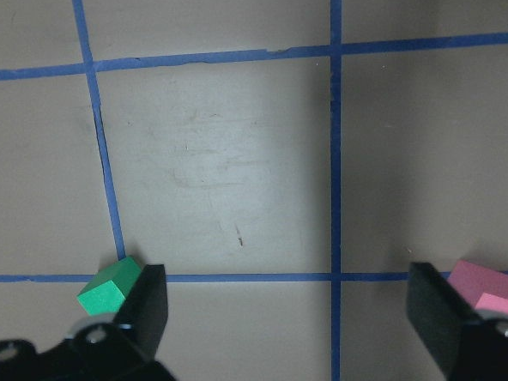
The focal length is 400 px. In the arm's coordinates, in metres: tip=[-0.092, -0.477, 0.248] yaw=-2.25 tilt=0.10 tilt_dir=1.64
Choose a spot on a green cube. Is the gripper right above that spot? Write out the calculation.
Green cube: pixel (105, 294)
Where the gripper would land: (292, 144)
Offset right in the picture ≈ -0.190 m
Offset up in the picture ≈ -0.145 m
Picture right, in the arm's axes = (cos(yaw), sin(yaw)) = (cos(-2.25), sin(-2.25)) = (-0.628, -0.778)
Picture up, in the arm's axes = (-sin(yaw), cos(yaw)) = (0.778, -0.628)
Move = offset right × picture right + offset up × picture up = -0.190 × (-0.628, -0.778) + (-0.145) × (0.778, -0.628) = (0.007, 0.239) m
Goal = tip + move = (-0.092, -0.477) + (0.007, 0.239) = (-0.085, -0.238) m
Distance to move = √(0.007² + 0.239²) = 0.239 m
Lined up (within 0.02 m)? 0.239 ≥ 0.02, so no
